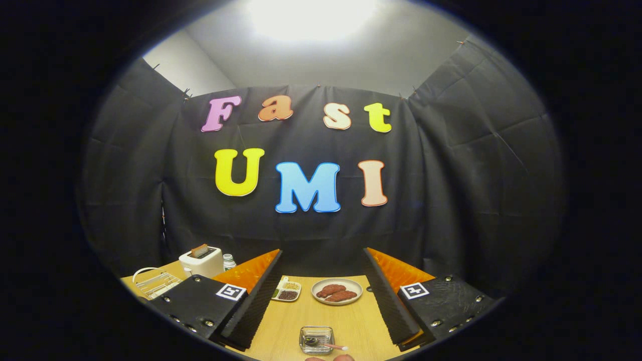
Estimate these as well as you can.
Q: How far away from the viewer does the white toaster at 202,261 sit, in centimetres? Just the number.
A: 40.5
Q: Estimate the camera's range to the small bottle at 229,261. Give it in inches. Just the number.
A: 17.8
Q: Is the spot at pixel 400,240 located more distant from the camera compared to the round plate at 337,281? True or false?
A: true
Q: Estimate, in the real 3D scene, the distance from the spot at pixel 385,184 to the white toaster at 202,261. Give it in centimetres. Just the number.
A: 99.5
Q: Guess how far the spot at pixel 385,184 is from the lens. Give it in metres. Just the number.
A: 0.909
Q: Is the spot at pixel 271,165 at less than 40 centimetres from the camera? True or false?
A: false
